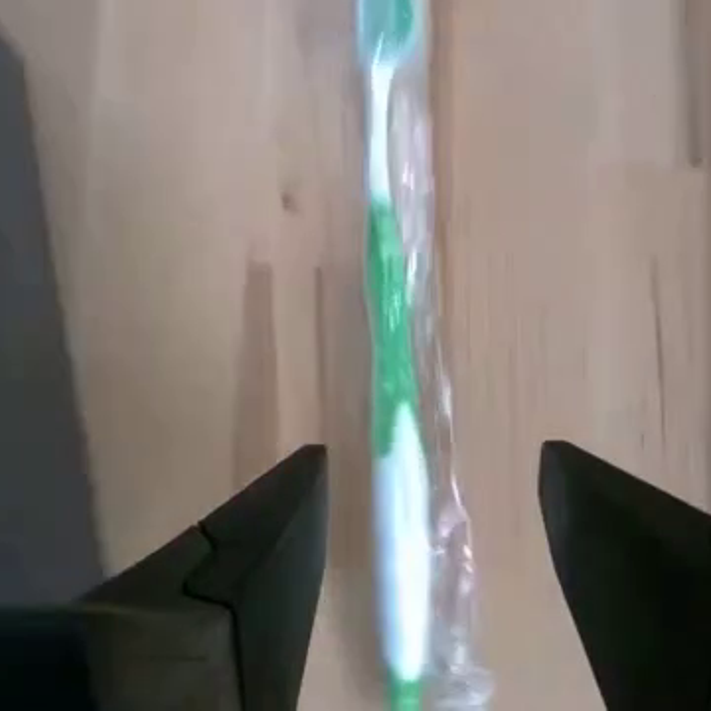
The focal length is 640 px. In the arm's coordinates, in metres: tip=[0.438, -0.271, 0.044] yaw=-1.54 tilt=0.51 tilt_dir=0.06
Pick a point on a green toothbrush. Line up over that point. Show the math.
Green toothbrush: at (395, 395)
Going straight down, the gripper lands at: (428, 461)
Gap right in the image: about -0.008 m
Gap up in the image: about 0.016 m
Image right, in the arm's axes = (cos(yaw), sin(yaw)) = (cos(-1.54), sin(-1.54)) = (0.031, -1.000)
Image up, in the arm's axes = (-sin(yaw), cos(yaw)) = (1.000, 0.031)
Move = gap right * image right + gap up * image up = -0.008 * (0.031, -1.000) + 0.016 * (1.000, 0.031) = (0.016, 0.008) m
Goal = tip + move = (0.438, -0.271) + (0.016, 0.008) = (0.454, -0.263) m
Length of the move = sqrt(0.016^2 + 0.008^2) = 0.018 m
Already lined up (within 0.02 m)? 0.018 < 0.02, so yes
